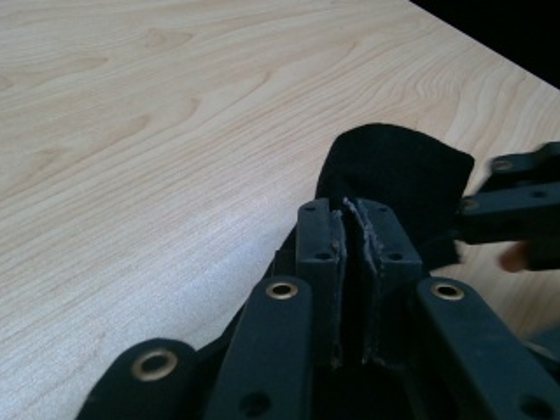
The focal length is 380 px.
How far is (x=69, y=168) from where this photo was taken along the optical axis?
0.180 metres

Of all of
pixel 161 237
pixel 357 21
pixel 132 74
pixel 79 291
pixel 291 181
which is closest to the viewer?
pixel 79 291

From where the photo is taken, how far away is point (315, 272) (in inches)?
3.01

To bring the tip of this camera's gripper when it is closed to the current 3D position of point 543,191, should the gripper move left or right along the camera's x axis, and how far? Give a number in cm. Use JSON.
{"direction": "right", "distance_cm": 7.4}

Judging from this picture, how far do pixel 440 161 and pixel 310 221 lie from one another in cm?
4.4

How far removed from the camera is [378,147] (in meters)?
0.104

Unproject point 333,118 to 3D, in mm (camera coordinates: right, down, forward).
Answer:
(36, -61, 252)

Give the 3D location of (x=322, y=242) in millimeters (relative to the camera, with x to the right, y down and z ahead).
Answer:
(9, 7, 83)

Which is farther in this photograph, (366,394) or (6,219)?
(6,219)

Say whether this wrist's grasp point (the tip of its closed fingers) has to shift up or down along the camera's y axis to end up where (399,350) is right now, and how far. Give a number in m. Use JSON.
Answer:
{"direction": "down", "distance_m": 0.021}

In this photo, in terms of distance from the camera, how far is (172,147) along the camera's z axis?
20.3 cm

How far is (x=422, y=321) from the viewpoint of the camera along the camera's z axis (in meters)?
0.065

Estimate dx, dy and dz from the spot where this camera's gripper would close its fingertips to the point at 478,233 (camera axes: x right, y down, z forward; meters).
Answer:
(0.053, 0.001, 0.017)

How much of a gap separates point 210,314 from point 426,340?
103mm

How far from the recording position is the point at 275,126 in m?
0.232

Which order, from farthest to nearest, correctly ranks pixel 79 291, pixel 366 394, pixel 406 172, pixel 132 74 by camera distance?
pixel 132 74
pixel 79 291
pixel 406 172
pixel 366 394

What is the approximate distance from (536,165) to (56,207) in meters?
0.193

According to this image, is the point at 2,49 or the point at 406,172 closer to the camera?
the point at 406,172

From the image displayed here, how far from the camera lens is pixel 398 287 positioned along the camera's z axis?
0.242 feet

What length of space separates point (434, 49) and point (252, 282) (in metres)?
0.323

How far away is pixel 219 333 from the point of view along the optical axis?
0.146 meters

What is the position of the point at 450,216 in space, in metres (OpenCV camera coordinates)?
(0.052, 0.002, 0.113)

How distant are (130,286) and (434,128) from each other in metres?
0.228

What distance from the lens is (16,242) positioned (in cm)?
15.2

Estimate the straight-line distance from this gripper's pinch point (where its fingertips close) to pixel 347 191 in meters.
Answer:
0.014

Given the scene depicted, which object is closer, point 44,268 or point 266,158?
point 44,268

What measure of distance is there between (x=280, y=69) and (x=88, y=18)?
0.433 feet
